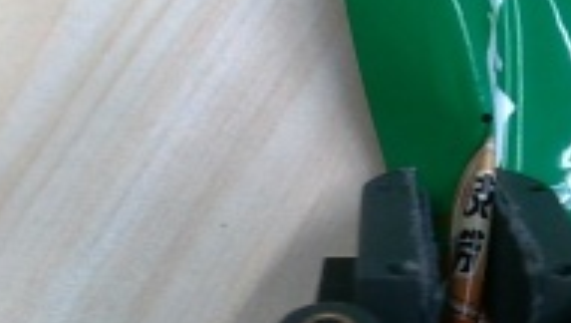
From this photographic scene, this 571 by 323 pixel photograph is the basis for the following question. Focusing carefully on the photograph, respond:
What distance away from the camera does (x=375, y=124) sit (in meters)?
0.115

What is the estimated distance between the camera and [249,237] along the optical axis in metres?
0.115

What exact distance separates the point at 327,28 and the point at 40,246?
65 mm

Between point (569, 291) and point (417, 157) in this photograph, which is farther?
point (417, 157)

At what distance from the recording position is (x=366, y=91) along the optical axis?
0.385 ft

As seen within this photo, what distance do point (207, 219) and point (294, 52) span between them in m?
0.037

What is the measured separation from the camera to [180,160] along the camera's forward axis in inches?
4.74

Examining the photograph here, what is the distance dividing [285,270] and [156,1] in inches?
2.33

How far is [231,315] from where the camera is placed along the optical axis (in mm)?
110

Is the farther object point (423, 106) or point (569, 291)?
point (423, 106)

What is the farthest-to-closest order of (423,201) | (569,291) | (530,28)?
(530,28) → (423,201) → (569,291)

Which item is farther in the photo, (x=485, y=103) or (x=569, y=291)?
(x=485, y=103)

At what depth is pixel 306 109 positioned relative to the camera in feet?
0.405

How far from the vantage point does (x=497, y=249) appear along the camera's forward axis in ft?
0.271

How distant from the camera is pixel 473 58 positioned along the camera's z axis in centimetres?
9.5

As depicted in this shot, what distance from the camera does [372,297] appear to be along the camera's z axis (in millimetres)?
72

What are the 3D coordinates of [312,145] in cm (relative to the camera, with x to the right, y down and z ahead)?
(0.5, -0.3, 12.1)

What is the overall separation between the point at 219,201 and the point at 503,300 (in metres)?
0.056

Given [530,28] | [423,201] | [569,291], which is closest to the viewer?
[569,291]

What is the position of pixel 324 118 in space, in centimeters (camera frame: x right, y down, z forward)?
(0.8, -0.8, 12.3)

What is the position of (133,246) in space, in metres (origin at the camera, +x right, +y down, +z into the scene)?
(-0.025, 0.015, 0.115)

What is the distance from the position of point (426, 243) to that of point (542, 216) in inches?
0.63
